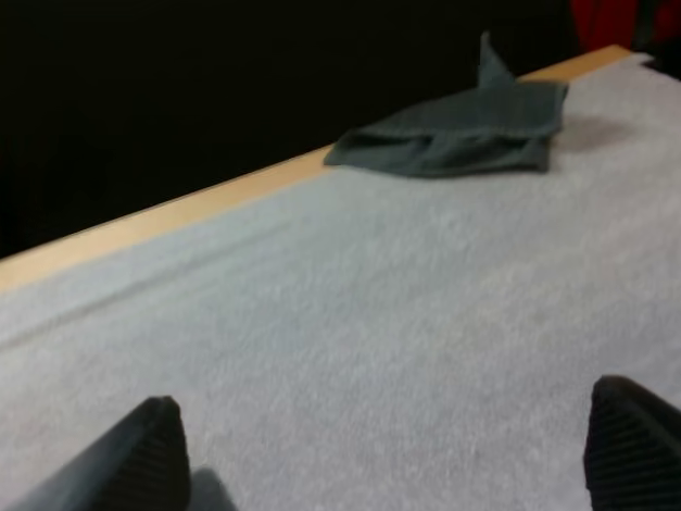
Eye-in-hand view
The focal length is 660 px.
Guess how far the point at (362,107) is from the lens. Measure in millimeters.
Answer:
961 mm.
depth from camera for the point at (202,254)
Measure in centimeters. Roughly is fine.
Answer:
62 cm.
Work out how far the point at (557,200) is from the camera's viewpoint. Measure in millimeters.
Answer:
628 mm.
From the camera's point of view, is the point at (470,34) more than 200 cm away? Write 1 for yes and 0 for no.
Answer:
0
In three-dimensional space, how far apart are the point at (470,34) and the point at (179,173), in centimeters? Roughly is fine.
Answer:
47 cm.
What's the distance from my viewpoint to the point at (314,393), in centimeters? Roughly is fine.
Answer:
47 cm.
